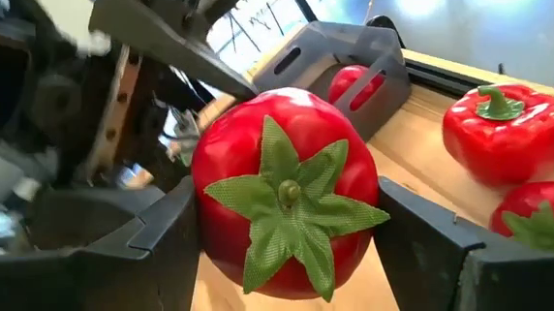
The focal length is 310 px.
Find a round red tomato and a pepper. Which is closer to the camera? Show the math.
Round red tomato: pixel (313, 123), depth ≈ 9.1 cm
Pepper: pixel (505, 127), depth ≈ 22.1 cm
Compare the depths: 9.1 < 22.1
Answer: round red tomato
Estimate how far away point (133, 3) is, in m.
0.128
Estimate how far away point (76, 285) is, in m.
0.038
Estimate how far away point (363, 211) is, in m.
0.086
